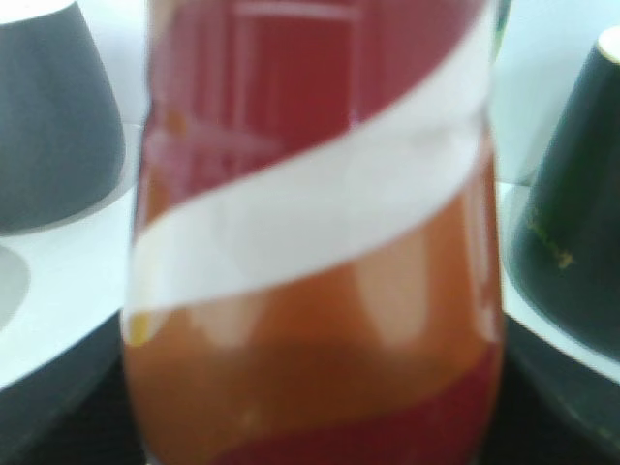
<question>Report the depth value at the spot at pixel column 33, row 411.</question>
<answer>I'd say 2.7 inches.</answer>
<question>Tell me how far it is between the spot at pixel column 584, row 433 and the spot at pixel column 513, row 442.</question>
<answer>Just about 0.9 inches.</answer>
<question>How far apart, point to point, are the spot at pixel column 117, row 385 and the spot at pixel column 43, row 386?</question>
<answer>Close to 0.6 inches.</answer>
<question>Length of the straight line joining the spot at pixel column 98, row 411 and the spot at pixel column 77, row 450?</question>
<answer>It comes to 0.3 inches.</answer>
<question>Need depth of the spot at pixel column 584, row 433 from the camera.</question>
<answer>It's roughly 2.4 inches from the lens.</answer>
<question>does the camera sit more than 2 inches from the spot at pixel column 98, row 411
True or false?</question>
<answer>True</answer>
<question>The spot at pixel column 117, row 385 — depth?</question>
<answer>3.4 inches from the camera.</answer>
